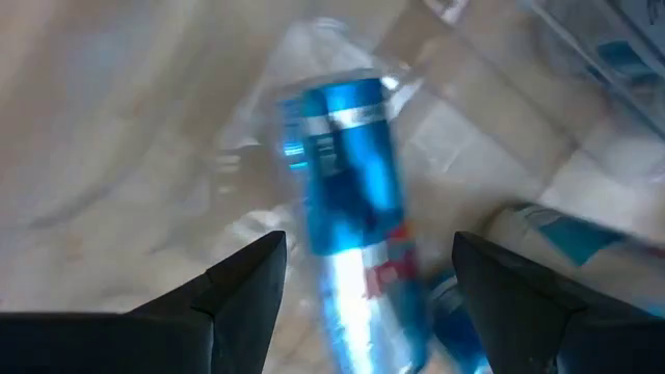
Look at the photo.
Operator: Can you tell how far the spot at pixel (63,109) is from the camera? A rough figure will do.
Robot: roughly 16 cm
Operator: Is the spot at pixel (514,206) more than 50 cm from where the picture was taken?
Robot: nope
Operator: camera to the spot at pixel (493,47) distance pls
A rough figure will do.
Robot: roughly 19 cm
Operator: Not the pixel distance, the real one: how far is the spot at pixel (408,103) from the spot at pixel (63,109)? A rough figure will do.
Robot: roughly 17 cm
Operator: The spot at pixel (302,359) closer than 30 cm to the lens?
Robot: yep
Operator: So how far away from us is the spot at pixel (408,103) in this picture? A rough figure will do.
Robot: roughly 18 cm
